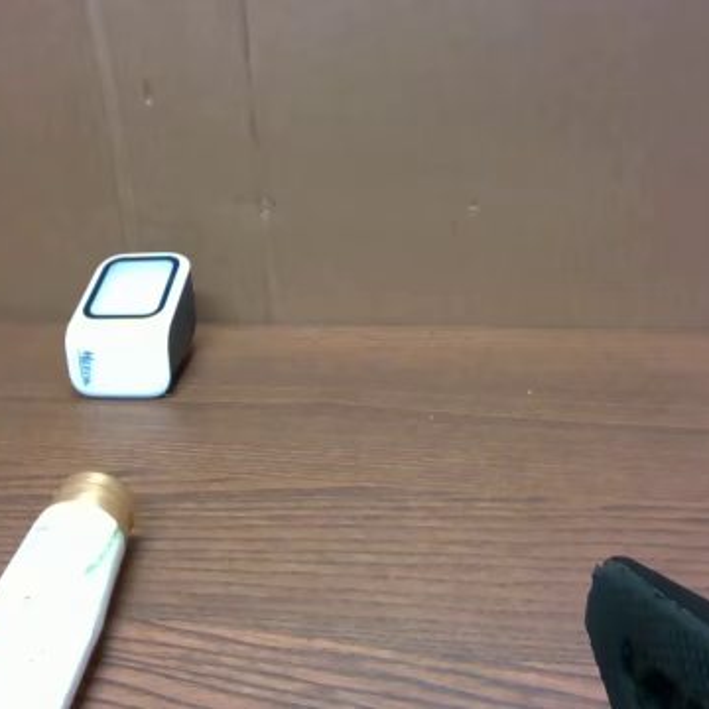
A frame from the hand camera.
> Which way, left or right, is the wrong direction to pan the camera to centre the white tube?
Right
> To touch the white barcode scanner, would the camera have to travel farther than the white tube is from it?
Yes
> Suppose someone pokes the white barcode scanner so it slides left in the picture; does it go away from the centre or toward the centre of the frame?
Away from the centre
> Want the white barcode scanner farther from the image centre? Push it from which side, left or right?
Right
